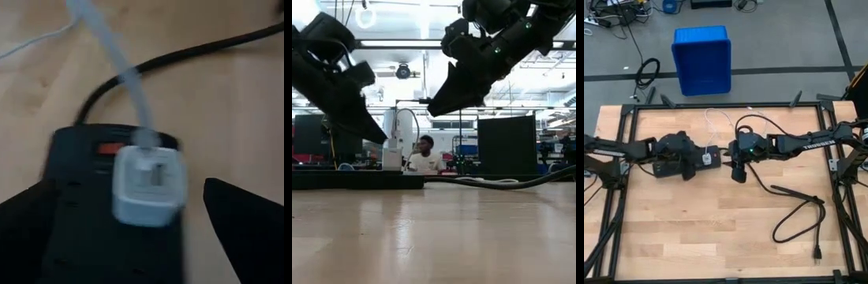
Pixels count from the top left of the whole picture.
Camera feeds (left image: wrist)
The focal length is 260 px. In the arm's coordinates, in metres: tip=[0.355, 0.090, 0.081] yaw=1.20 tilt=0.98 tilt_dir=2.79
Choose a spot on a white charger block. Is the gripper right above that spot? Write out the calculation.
White charger block: pixel (150, 185)
Where the gripper would land: (128, 199)
Error right in the image ≈ 0.010 m
Error up in the image ≈ 0.006 m
Image right, in the arm's axes = (cos(yaw), sin(yaw)) = (cos(1.20), sin(1.20)) = (0.362, 0.932)
Image up, in the arm's axes = (-sin(yaw), cos(yaw)) = (-0.932, 0.362)
Move = error right * image right + error up * image up = 0.010 * (0.362, 0.932) + 0.006 * (-0.932, 0.362) = (-0.002, 0.011) m
Target = tip + move = (0.355, 0.090) + (-0.002, 0.011) = (0.353, 0.101) m
Distance to move = sqrt((-0.002)^2 + 0.011^2) = 0.011 m
Lined up (within 0.02 m)? 0.011 < 0.02, so yes
